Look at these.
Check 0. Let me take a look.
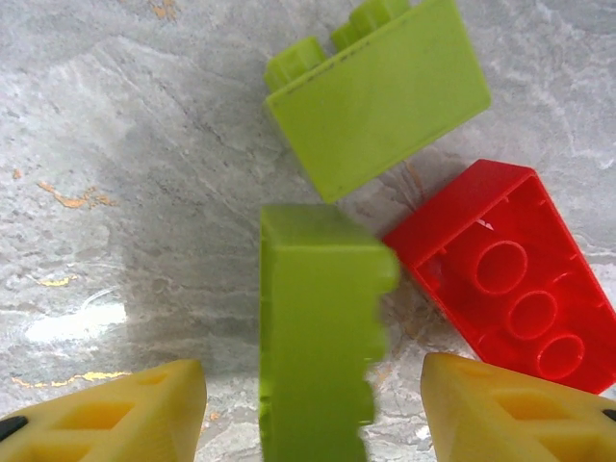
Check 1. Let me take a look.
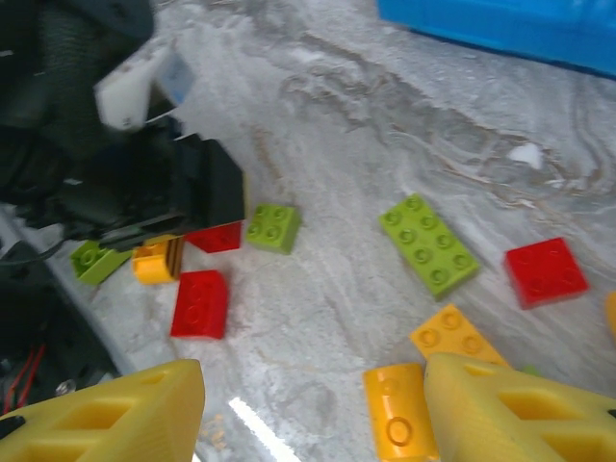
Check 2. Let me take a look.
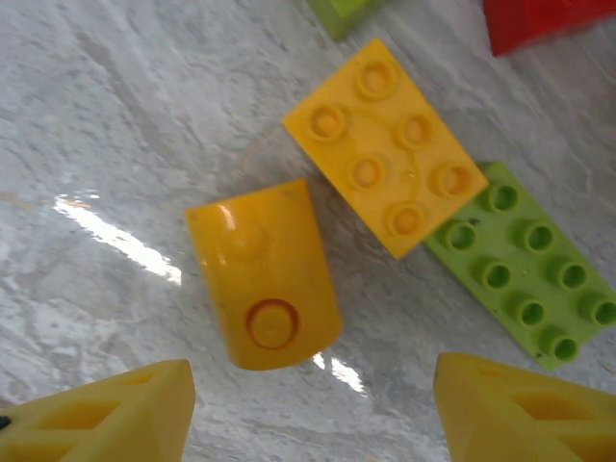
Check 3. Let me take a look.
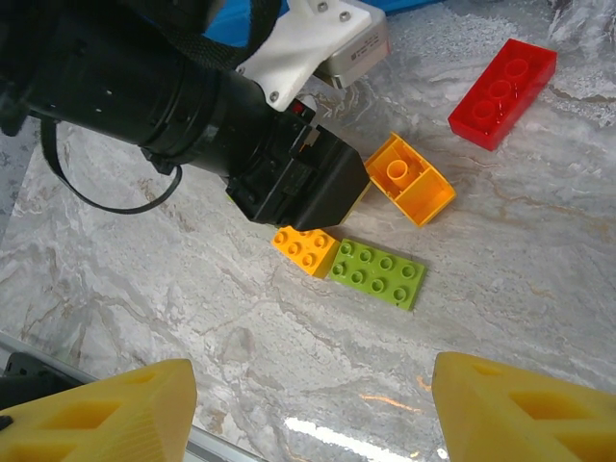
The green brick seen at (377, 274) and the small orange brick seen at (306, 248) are 2.2 inches apart.
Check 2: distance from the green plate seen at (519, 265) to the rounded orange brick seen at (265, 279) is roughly 3.0 inches
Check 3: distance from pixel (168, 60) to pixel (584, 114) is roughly 9.4 inches
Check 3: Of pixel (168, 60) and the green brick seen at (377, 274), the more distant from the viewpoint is the green brick seen at (377, 274).
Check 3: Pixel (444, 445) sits 8.7 inches from the camera.
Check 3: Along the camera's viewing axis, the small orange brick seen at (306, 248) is 11.0 inches out.
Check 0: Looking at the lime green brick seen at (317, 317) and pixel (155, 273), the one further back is pixel (155, 273).
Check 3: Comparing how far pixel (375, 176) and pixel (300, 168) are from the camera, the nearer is pixel (300, 168).
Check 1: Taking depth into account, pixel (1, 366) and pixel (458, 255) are 14.9 inches apart.
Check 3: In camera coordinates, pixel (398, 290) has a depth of 9.7 inches.
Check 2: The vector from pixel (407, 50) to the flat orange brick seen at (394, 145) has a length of 1.4 inches.
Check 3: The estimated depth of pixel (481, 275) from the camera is 9.2 inches.
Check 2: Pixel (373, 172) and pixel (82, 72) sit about 3.5 inches from each other.
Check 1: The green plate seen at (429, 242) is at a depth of 9.1 inches.
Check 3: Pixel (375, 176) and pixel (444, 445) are 6.6 inches apart.
